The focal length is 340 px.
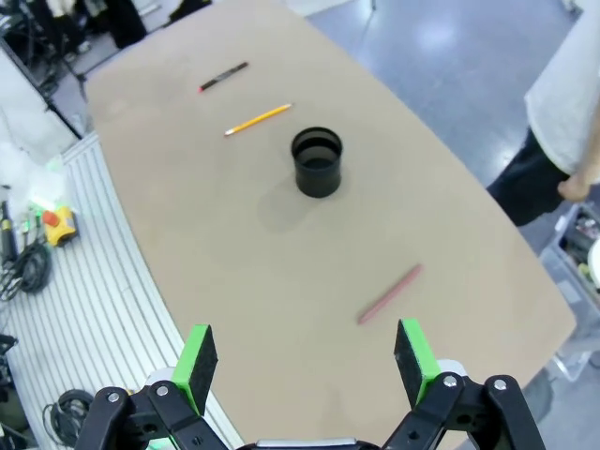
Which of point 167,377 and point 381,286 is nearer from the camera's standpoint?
point 167,377

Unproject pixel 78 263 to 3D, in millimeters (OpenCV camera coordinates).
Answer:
(-566, 72, 732)

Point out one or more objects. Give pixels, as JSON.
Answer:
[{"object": "holder", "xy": [318, 161]}]

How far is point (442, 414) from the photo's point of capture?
0.266 feet

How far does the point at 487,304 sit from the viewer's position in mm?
514

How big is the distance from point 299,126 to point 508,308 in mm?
522

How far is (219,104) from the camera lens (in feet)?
2.26

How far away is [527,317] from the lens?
0.50m

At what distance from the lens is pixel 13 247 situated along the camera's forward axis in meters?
0.73

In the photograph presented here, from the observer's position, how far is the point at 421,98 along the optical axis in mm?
1794

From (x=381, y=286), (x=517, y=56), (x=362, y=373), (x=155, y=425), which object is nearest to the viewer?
(x=155, y=425)

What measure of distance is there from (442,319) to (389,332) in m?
0.09

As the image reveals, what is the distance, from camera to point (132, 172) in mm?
648

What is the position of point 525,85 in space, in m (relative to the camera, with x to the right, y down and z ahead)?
(1.514, -1.015, 1.799)

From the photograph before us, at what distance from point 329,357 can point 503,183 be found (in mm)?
870

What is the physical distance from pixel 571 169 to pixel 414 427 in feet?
2.99

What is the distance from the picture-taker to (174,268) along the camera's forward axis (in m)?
0.57

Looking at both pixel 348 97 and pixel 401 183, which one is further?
pixel 348 97
